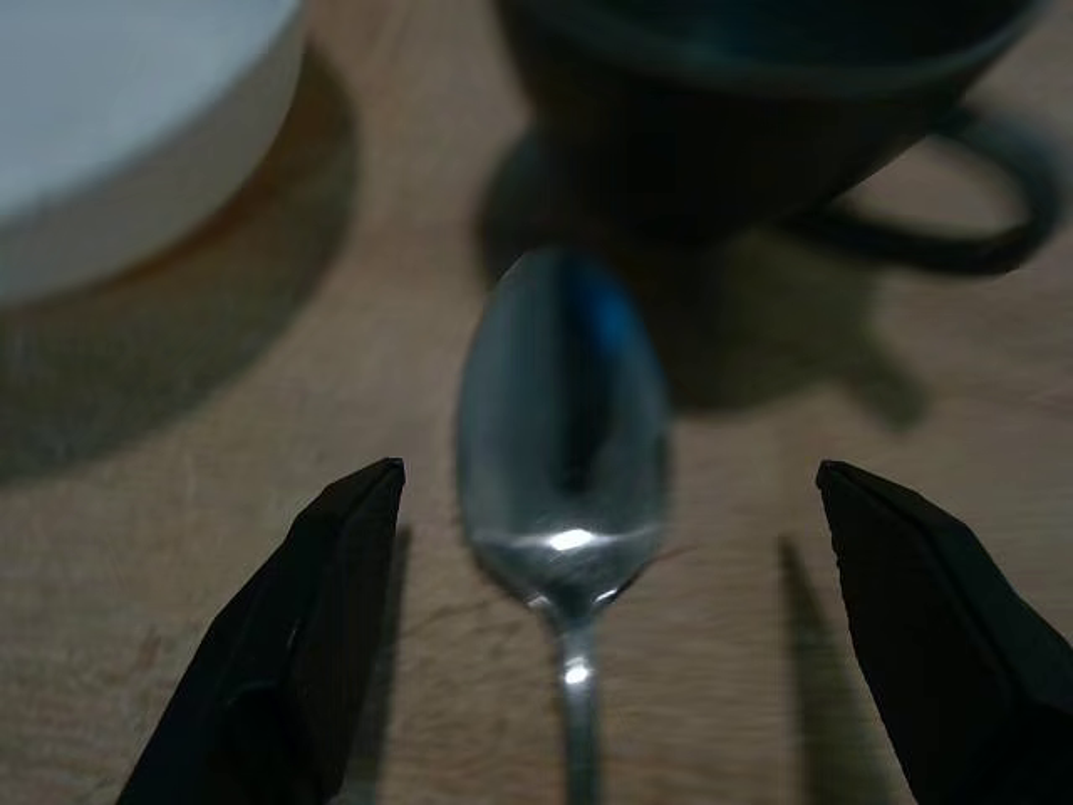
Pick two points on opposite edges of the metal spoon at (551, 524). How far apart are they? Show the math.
Real span ≈ 3.3 cm
Endpoints: (461, 522), (662, 527)
Apparent span = √((662 − 461)² + (527 − 522)²) = 201 px
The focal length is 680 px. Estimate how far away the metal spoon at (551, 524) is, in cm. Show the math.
Depth = focal length × real span ÷ apparent span = 680 × 3.3 ÷ 201 = 11.2 cm
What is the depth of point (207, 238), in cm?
13.9
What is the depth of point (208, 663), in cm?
6.6
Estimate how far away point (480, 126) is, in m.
0.16
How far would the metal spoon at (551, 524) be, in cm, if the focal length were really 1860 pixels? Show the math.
Depth = focal length × real span ÷ apparent span = 1860 × 3.3 ÷ 201 = 30.5 cm
